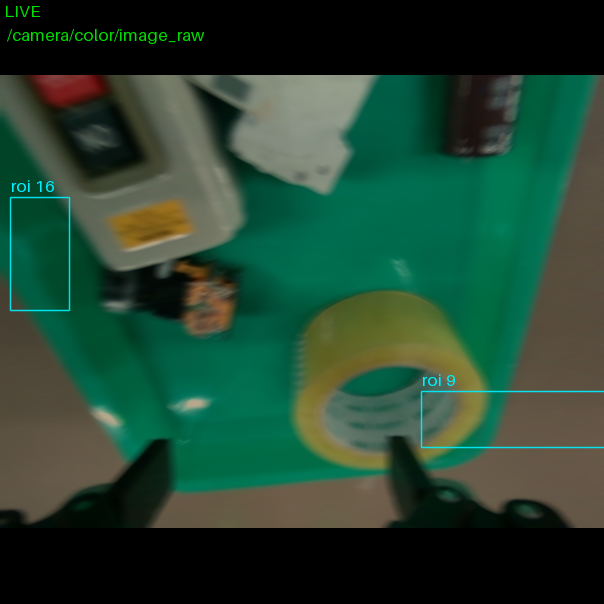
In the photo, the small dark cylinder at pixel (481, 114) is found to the right of the gripper.
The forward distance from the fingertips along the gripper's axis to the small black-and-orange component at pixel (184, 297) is 0.03 meters.
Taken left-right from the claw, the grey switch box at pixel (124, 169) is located 0.05 meters to the left.
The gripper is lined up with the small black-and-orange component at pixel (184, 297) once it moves 0.05 meters to the left and 0.06 meters up.
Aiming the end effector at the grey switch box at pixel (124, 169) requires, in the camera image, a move up.
